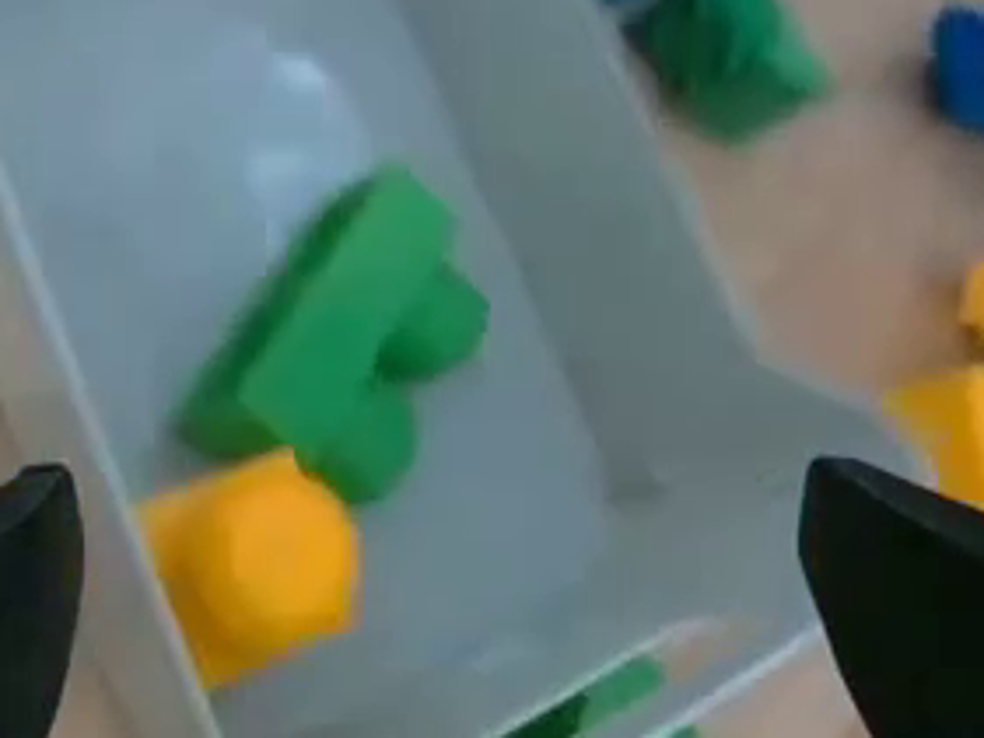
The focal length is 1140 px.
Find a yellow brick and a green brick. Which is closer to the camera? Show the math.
Yellow brick: pixel (246, 550), depth ≈ 18.3 cm
Green brick: pixel (330, 327), depth ≈ 21.3 cm
Compare the depths: 18.3 < 21.3
Closer to the camera: yellow brick
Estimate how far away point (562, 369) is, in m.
0.265
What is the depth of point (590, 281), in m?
0.252
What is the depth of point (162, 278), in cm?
23.4
